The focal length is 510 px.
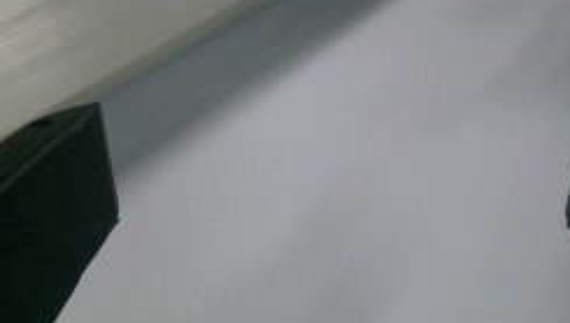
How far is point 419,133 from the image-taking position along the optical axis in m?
0.242

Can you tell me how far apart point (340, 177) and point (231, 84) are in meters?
0.076

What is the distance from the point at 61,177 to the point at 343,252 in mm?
142

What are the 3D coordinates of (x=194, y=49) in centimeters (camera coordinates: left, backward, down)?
(4.8, -26.9, -6.0)

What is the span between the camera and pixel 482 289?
195 mm

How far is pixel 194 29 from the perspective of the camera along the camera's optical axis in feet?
0.850

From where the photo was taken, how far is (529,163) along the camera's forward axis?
234 mm

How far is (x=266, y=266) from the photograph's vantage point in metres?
0.198

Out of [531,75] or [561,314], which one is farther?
[531,75]

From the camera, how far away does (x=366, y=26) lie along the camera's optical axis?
28.8cm

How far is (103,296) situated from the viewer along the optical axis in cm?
18.7

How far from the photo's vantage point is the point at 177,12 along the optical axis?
0.265 m

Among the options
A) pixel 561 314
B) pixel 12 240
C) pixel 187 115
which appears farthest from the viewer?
pixel 187 115

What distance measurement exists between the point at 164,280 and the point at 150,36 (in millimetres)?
125

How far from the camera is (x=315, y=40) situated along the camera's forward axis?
0.279 m

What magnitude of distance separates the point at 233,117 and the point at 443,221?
107 millimetres

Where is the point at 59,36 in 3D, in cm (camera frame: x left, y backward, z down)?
(11.1, -24.9, -6.2)

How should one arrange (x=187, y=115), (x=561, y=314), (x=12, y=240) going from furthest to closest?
(x=187, y=115) → (x=561, y=314) → (x=12, y=240)

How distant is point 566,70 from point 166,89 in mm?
220

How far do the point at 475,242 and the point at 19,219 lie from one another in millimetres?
183

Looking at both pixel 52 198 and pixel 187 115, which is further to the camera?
pixel 187 115

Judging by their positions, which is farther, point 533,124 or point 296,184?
point 533,124

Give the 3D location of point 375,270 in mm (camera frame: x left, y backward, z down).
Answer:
(-36, -198, 43)
